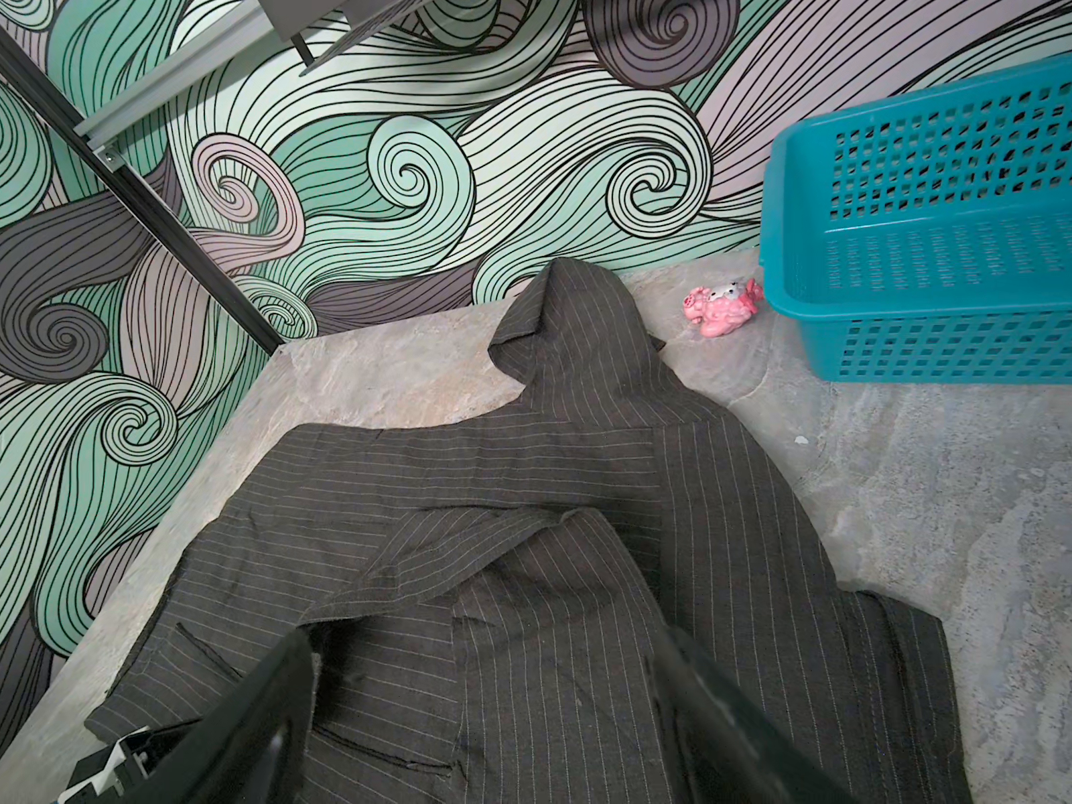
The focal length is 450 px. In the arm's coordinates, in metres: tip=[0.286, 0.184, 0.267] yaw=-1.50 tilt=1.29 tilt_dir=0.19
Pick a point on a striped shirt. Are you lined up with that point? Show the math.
Striped shirt: pixel (514, 488)
Where the gripper would land if it went straight down: below the image
Gap right in the image ~ -0.063 m
Gap up in the image ~ 0.224 m
Image right, in the arm's axes = (cos(yaw), sin(yaw)) = (cos(-1.50), sin(-1.50)) = (0.071, -0.997)
Image up, in the arm's axes = (-sin(yaw), cos(yaw)) = (0.997, 0.071)
Move = gap right * image right + gap up * image up = -0.063 * (0.071, -0.997) + 0.224 * (0.997, 0.071) = (0.219, 0.079) m
Goal = tip + move = (0.286, 0.184) + (0.219, 0.079) = (0.505, 0.263) m
Length of the move = sqrt(0.219**2 + 0.079**2) = 0.233 m
Lined up (within 0.02 m)? 0.233 >= 0.02, so no
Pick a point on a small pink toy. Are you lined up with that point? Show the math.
Small pink toy: pixel (720, 310)
Where the gripper would land if it went straight down: below the image
Gap right in the image ~ 0.162 m
Gap up in the image ~ 0.326 m
Image right, in the arm's axes = (cos(yaw), sin(yaw)) = (cos(-1.50), sin(-1.50)) = (0.071, -0.997)
Image up, in the arm's axes = (-sin(yaw), cos(yaw)) = (0.997, 0.071)
Move = gap right * image right + gap up * image up = 0.162 * (0.071, -0.997) + 0.326 * (0.997, 0.071) = (0.337, -0.138) m
Goal = tip + move = (0.286, 0.184) + (0.337, -0.138) = (0.623, 0.046) m
Length of the move = sqrt(0.337**2 + (-0.138)**2) = 0.364 m
Lined up (within 0.02 m)? 0.364 >= 0.02, so no
